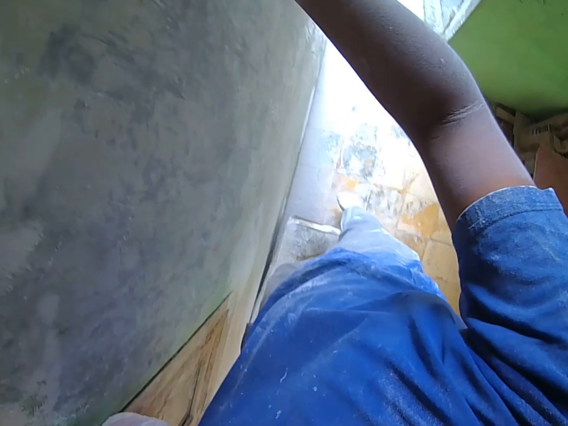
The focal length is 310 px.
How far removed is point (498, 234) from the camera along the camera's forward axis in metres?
0.16

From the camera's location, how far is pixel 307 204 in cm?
161.3

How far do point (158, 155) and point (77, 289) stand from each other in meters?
0.12

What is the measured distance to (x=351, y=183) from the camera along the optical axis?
162.2cm

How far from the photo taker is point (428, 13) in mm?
1450

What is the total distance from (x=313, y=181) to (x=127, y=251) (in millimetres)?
1443

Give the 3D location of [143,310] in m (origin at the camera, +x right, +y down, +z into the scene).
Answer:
(-0.132, 0.094, 0.263)

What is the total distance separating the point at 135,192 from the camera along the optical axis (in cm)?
20.5

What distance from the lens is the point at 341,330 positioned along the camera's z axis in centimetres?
28.8

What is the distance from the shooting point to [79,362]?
16.7cm

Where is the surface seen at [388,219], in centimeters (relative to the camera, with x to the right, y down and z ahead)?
(57.9, 3.5, 165.6)

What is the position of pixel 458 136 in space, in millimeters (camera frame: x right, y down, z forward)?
(130, -55, 198)

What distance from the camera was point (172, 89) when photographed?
0.21 m

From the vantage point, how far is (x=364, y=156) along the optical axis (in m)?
1.58

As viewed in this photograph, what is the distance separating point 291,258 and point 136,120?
3.920 ft
